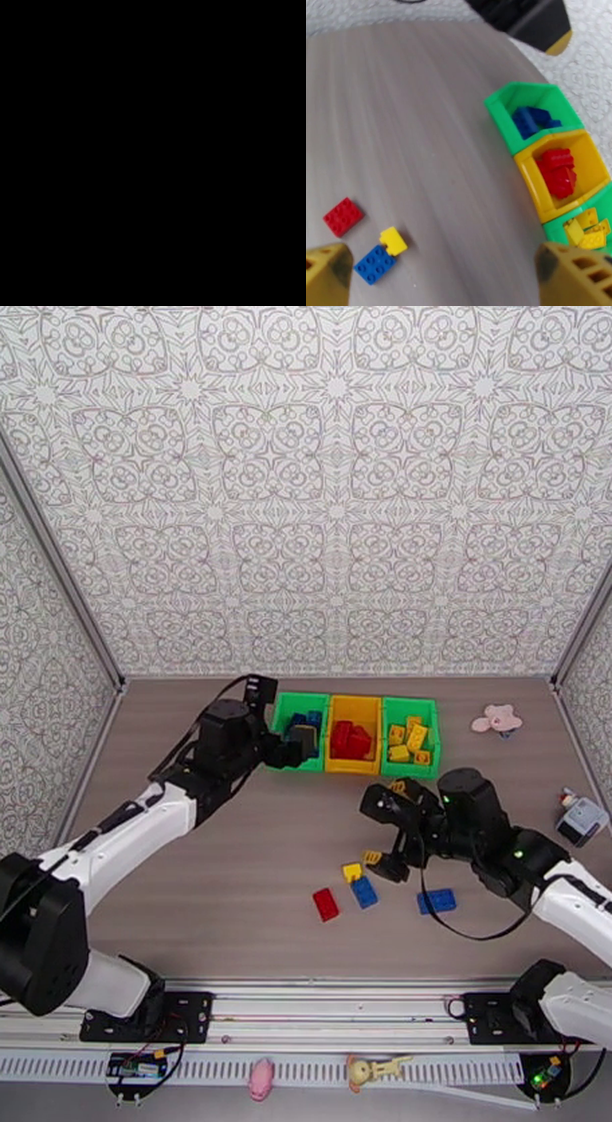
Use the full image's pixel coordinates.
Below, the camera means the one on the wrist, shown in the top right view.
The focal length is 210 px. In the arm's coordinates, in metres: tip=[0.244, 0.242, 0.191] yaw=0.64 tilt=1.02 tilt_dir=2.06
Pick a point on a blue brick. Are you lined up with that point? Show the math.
Blue brick: at (374, 264)
Spot straight below the gripper: (415, 262)
Gap right in the picture ≈ -0.051 m
Gap up in the picture ≈ -0.007 m
Picture right, in the arm's axes = (cos(yaw), sin(yaw)) = (cos(0.64), sin(0.64)) = (0.802, 0.597)
Picture up, in the arm's axes = (-sin(yaw), cos(yaw)) = (-0.597, 0.802)
Move = gap right × picture right + gap up × picture up = -0.051 × (0.802, 0.597) + (-0.007) × (-0.597, 0.802) = (-0.037, -0.036) m
New position = tip + move = (0.244, 0.242) + (-0.037, -0.036) = (0.207, 0.206) m
Length of the move = √((-0.037)² + (-0.036)²) = 0.052 m
Lined up (within 0.02 m)? 0.052 ≥ 0.02, so no
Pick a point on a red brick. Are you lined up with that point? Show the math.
Red brick: at (344, 216)
Spot straight below the gripper: (415, 262)
Gap right in the picture ≈ -0.095 m
Gap up in the picture ≈ 0.050 m
Picture right, in the arm's axes = (cos(yaw), sin(yaw)) = (cos(0.64), sin(0.64)) = (0.802, 0.597)
Picture up, in the arm's axes = (-sin(yaw), cos(yaw)) = (-0.597, 0.802)
Move = gap right × picture right + gap up × picture up = -0.095 × (0.802, 0.597) + 0.050 × (-0.597, 0.802) = (-0.106, -0.017) m
New position = tip + move = (0.244, 0.242) + (-0.106, -0.017) = (0.138, 0.225) m
Length of the move = √((-0.106)² + (-0.017)²) = 0.107 m
Lined up (within 0.02 m)? 0.107 ≥ 0.02, so no
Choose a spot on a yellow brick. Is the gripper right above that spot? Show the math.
Yellow brick: at (393, 240)
Spot straight below the gripper: (415, 262)
Gap right in the picture ≈ -0.029 m
Gap up in the picture ≈ 0.026 m
Picture right, in the arm's axes = (cos(yaw), sin(yaw)) = (cos(0.64), sin(0.64)) = (0.802, 0.597)
Picture up, in the arm's axes = (-sin(yaw), cos(yaw)) = (-0.597, 0.802)
Move = gap right × picture right + gap up × picture up = -0.029 × (0.802, 0.597) + 0.026 × (-0.597, 0.802) = (-0.039, 0.004) m
New position = tip + move = (0.244, 0.242) + (-0.039, 0.004) = (0.205, 0.246) m
Length of the move = √((-0.039)² + 0.004²) = 0.039 m
Lined up (within 0.02 m)? 0.039 ≥ 0.02, so no
